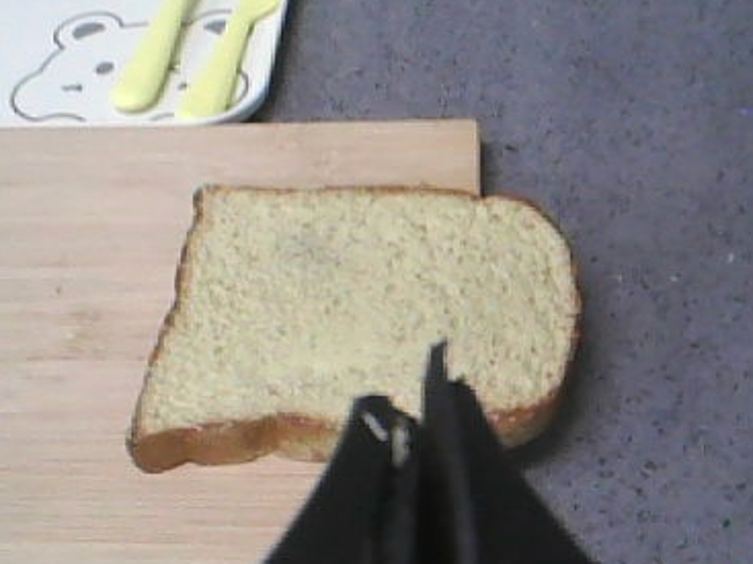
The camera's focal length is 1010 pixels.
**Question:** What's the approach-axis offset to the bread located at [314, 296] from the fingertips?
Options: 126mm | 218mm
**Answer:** 218mm

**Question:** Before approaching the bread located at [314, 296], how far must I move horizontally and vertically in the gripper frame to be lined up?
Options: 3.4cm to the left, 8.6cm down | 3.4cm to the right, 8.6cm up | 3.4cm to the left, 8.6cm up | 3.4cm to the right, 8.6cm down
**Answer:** 3.4cm to the left, 8.6cm down

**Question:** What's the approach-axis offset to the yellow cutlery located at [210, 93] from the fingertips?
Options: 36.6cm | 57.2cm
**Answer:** 36.6cm

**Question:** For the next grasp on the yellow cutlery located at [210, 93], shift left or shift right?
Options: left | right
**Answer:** left

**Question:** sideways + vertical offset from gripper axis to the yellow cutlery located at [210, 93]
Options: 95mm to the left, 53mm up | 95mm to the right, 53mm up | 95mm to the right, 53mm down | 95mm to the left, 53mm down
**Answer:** 95mm to the left, 53mm down

